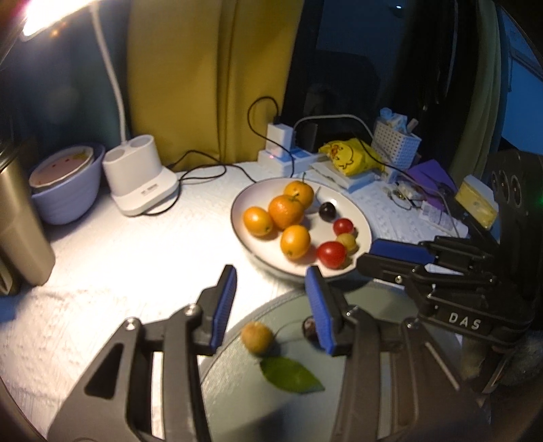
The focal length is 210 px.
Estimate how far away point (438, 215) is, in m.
0.32
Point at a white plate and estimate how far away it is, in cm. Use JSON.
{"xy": [259, 194], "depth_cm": 28.8}
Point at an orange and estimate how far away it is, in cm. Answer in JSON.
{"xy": [295, 238], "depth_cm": 21.4}
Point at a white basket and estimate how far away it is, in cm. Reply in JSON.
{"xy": [400, 148], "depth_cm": 39.7}
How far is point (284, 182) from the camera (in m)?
0.31
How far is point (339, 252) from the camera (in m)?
0.21
